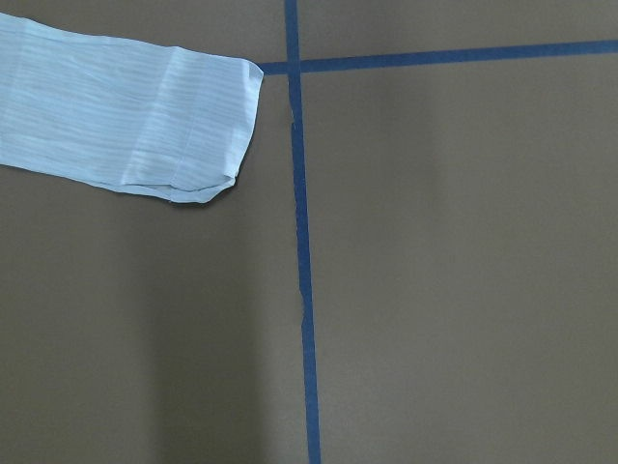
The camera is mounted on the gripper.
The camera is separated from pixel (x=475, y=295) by 0.373 metres.
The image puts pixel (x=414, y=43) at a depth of 0.379 metres.
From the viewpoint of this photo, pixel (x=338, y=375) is 0.372 metres away.
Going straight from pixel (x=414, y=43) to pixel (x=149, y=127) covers 0.233 metres.
